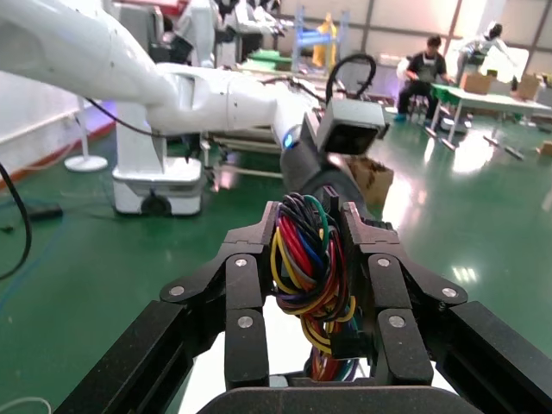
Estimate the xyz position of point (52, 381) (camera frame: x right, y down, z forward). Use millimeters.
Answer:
(-904, 706, 1521)

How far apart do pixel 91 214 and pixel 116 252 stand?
535 mm

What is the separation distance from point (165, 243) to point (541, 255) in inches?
106.41

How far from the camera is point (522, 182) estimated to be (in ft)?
13.12

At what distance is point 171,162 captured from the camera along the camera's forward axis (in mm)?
2778

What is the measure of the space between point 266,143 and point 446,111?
3652 millimetres

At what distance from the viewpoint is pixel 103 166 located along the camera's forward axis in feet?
11.19

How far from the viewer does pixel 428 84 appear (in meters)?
5.88

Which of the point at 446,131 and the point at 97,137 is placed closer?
the point at 97,137

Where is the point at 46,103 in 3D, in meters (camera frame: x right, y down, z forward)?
(-1.981, -0.888, 3.277)

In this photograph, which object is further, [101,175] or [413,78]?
[413,78]

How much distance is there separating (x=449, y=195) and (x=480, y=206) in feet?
0.94

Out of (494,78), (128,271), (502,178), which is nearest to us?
(128,271)

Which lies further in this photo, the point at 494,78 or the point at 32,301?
the point at 494,78

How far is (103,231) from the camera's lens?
250.9cm

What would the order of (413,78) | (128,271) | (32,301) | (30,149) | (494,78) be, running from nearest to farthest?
(32,301), (128,271), (30,149), (494,78), (413,78)

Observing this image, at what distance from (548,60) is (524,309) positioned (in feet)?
20.03

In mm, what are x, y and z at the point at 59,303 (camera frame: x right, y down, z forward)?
(-1089, 486, 1906)

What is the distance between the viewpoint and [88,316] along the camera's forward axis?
72.69 inches

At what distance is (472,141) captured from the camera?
17.329ft

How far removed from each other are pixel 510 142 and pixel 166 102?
237.20 inches

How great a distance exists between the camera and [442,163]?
4.29m

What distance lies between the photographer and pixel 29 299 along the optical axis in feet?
6.27
